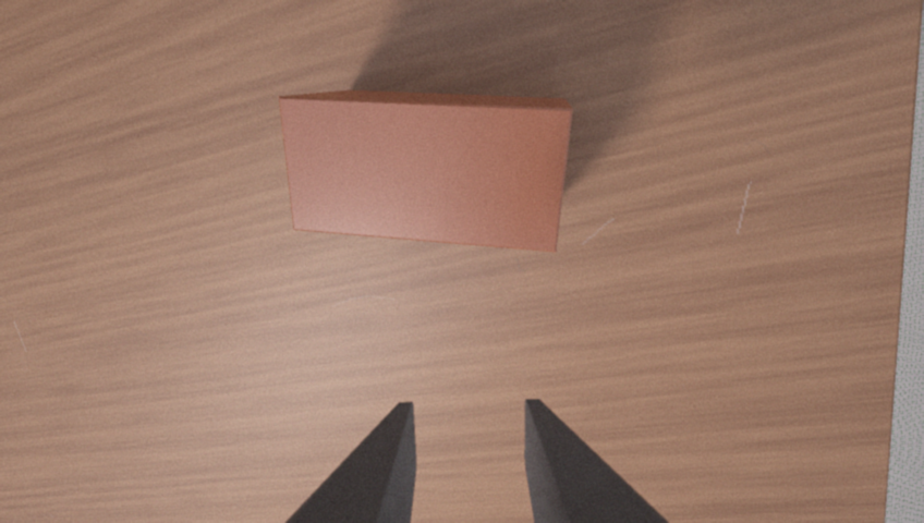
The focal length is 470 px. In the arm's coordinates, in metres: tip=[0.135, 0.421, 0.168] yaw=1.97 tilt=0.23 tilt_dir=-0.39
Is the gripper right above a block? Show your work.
Block: at (427, 166)
Where the gripper would land: (508, 250)
Error right in the image ≈ -0.019 m
Error up in the image ≈ 0.043 m
Image right, in the arm's axes = (cos(yaw), sin(yaw)) = (cos(1.97), sin(1.97)) = (-0.389, 0.921)
Image up, in the arm's axes = (-sin(yaw), cos(yaw)) = (-0.921, -0.389)
Move = error right · image right + error up · image up = -0.019 · (-0.389, 0.921) + 0.043 · (-0.921, -0.389) = (-0.032, -0.034) m
Target = tip + move = (0.135, 0.421) + (-0.032, -0.034) = (0.103, 0.387) m
Distance to move = √((-0.032)² + (-0.034)²) = 0.047 m
Lined up (within 0.02 m)? 0.047 ≥ 0.02, so no
